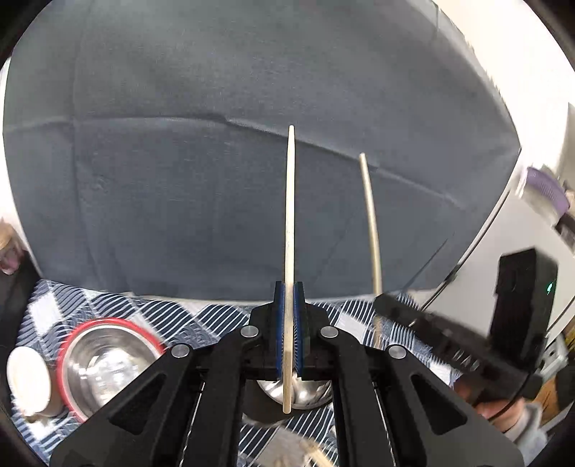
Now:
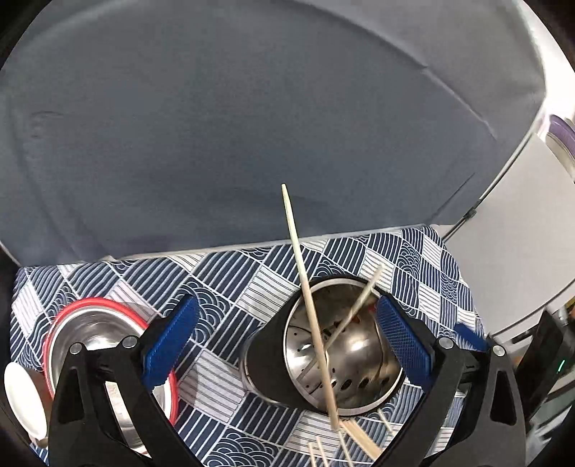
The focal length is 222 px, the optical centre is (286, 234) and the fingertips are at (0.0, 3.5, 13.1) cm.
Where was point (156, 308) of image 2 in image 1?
[165, 337]
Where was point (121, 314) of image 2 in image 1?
[140, 334]
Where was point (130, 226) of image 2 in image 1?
[153, 273]
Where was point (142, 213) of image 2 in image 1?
[162, 262]
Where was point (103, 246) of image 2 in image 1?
[127, 282]
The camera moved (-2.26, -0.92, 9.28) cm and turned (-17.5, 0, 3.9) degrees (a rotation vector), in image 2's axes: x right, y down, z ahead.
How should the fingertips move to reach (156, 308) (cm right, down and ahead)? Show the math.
Same point in image 1: (165, 337)
Lens distortion: too large to triangulate
Depth by eye ≈ 24.1 cm
Right of the camera ≈ -16.9 cm
Down from the camera ≈ 9.6 cm
From the fingertips = (right, down, depth) − fingertips = (-16.9, 9.6, 24.1) − (0.0, 3.5, 13.1) = (-16.9, 6.1, 11.0) cm
Is that point where the fingertips would close? no
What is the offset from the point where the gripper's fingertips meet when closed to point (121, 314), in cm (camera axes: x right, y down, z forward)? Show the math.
Same point in image 1: (140, 334)
Lens distortion: too large to triangulate
Depth by eye ≈ 17.3 cm
Right of the camera ≈ -17.2 cm
Down from the camera ≈ 8.3 cm
From the fingertips = (right, down, depth) − fingertips = (-17.2, 8.3, 17.3) − (0.0, 3.5, 13.1) = (-17.2, 4.8, 4.2) cm
Is that point where the fingertips would close? no
